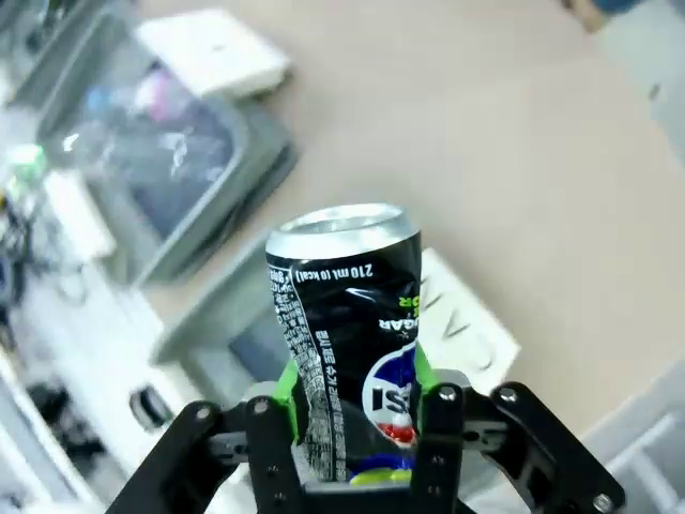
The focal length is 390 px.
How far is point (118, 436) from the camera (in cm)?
68.0
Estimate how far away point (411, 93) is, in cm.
35.7
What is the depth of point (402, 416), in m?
0.121
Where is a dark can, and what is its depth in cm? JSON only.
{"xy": [344, 262], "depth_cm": 10.8}
